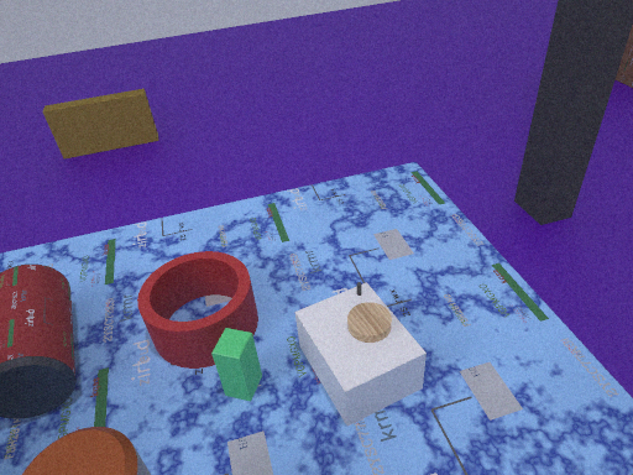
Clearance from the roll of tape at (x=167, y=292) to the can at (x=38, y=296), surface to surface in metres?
0.058
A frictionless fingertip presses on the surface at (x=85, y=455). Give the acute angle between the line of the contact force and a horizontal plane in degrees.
90
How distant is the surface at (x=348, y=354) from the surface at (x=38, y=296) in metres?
0.262
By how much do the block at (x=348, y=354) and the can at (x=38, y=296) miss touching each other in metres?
0.177
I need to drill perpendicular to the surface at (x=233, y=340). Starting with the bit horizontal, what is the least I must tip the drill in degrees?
90
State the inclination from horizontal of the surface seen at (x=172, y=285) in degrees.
90
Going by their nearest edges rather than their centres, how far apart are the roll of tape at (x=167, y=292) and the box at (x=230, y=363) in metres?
0.016
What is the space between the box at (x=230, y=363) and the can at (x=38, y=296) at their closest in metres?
0.114
